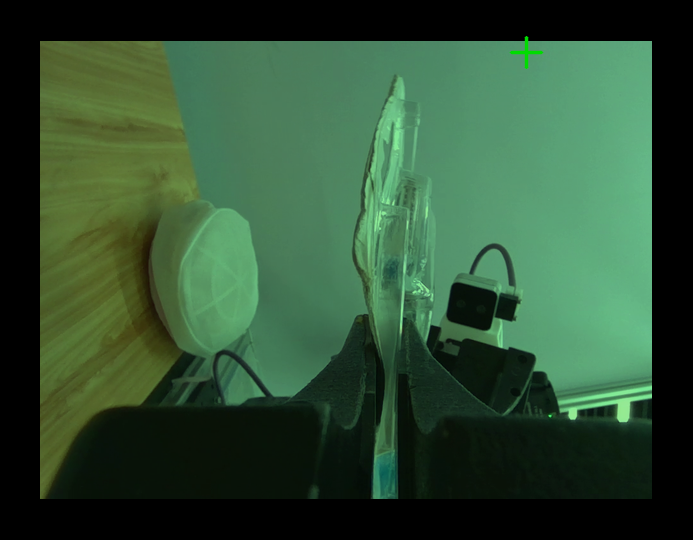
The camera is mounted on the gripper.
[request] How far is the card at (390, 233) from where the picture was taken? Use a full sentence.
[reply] The card at (390, 233) is at a depth of 12.1 cm.
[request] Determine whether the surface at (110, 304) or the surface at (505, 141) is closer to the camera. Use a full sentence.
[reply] In the comparison between the surface at (110, 304) and the surface at (505, 141), the closer to the camera is the surface at (110, 304).
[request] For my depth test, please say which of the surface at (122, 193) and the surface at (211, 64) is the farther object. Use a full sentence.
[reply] Comparing how far the surface at (122, 193) and the surface at (211, 64) are from the camera, the farther is the surface at (211, 64).
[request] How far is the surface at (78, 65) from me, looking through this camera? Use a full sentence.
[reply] The camera is separated from the surface at (78, 65) by 39.3 cm.
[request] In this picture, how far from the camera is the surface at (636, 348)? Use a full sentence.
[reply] The surface at (636, 348) lies at roughly 77.0 cm from the camera.
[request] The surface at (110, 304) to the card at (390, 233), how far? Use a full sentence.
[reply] The estimated distance from the card at (390, 233) to the surface at (110, 304) is 35.0 cm.
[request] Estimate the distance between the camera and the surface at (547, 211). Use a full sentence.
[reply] The surface at (547, 211) is at a depth of 69.1 cm.
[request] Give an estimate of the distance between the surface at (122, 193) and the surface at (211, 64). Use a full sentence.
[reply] As the crow flies, the surface at (122, 193) to the surface at (211, 64) is 29.9 cm.
